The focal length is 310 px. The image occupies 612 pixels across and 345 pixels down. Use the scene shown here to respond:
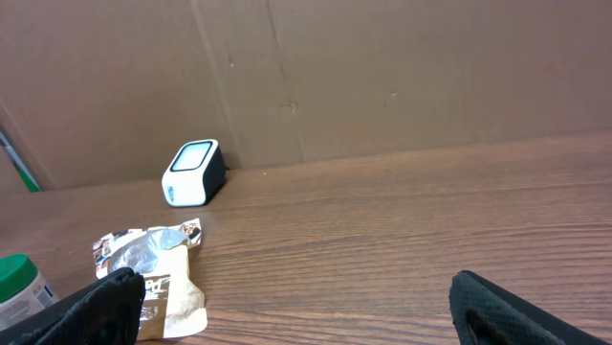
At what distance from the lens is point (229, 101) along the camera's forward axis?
63.9cm

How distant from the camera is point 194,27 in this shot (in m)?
0.586

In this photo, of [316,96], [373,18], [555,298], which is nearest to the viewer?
[555,298]

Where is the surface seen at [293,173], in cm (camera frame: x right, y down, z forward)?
(-2.0, 0.5, 62.0)

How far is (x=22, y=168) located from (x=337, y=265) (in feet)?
3.332

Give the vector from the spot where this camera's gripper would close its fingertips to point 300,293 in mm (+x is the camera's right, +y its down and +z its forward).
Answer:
(-3, 98, 242)

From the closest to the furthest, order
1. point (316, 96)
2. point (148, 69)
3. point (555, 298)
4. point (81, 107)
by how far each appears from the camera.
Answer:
point (555, 298), point (316, 96), point (148, 69), point (81, 107)

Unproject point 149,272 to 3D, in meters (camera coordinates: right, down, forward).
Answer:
(-0.178, 0.117, 0.357)

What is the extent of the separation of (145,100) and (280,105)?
312 mm

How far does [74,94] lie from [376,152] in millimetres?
709

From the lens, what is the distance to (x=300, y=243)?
0.415 meters

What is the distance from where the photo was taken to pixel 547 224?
0.351 m

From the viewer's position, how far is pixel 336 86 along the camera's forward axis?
0.580 metres

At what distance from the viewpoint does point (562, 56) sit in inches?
18.98

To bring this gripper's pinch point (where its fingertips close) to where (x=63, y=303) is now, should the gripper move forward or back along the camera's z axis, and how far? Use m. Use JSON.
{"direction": "back", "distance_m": 0.027}

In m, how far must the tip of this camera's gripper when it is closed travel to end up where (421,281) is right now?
0.266

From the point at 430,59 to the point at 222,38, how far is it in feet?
1.247

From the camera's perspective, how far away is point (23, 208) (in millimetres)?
775

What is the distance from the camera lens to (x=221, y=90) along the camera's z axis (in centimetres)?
63.3

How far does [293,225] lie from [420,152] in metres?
0.291

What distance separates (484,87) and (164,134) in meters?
0.659

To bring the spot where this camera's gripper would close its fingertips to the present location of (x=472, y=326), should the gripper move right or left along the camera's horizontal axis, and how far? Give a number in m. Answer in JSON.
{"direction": "right", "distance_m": 0.048}

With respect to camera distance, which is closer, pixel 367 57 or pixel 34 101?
pixel 367 57

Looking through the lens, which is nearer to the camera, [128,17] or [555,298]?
[555,298]

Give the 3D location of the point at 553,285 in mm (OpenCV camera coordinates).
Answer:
(230, 105, 282)

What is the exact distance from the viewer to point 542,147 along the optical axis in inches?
19.98
